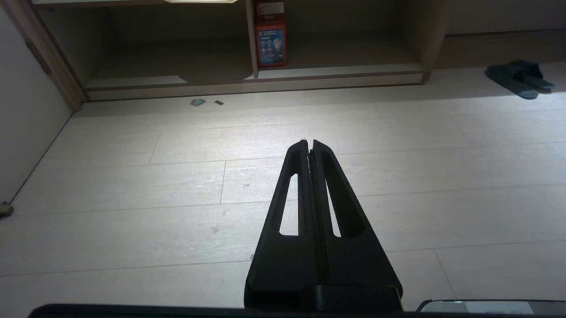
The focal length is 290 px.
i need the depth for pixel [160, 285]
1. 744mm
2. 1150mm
1

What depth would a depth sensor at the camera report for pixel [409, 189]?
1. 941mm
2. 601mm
1

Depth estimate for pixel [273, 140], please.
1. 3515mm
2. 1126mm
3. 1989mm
2

